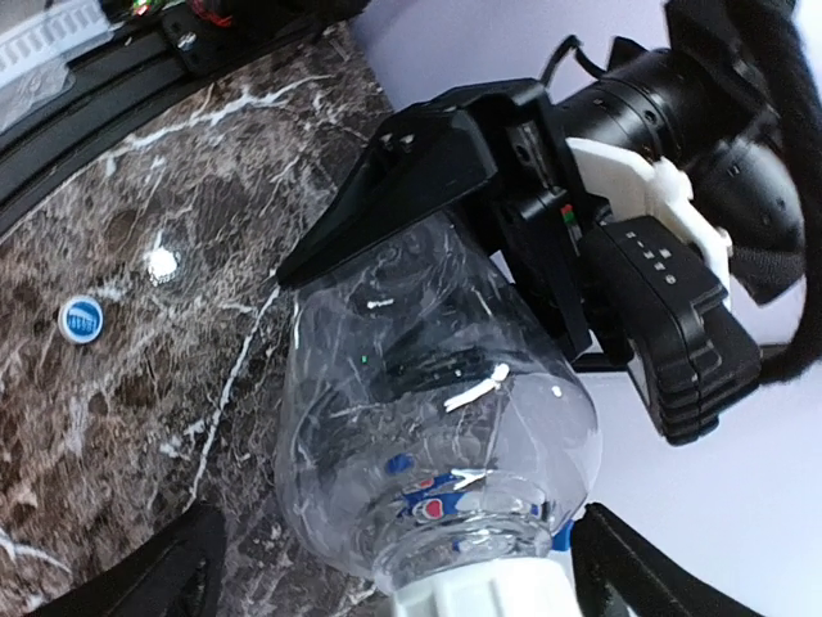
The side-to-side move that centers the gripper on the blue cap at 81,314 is 213 mm to the left.
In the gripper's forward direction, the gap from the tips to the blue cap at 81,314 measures 153 mm.
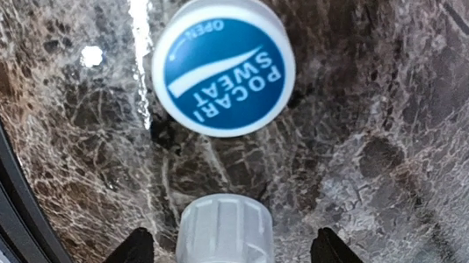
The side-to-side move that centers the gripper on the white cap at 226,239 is 2 mm to the left.
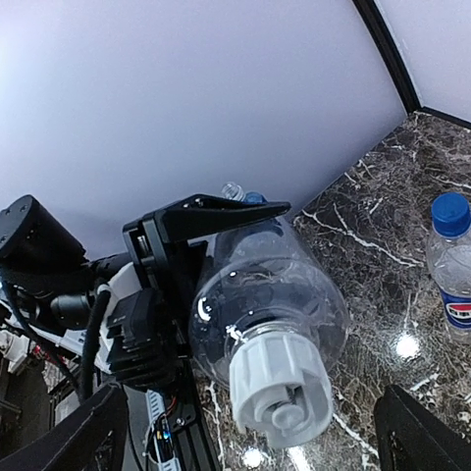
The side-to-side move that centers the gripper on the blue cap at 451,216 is 142 mm to the right.
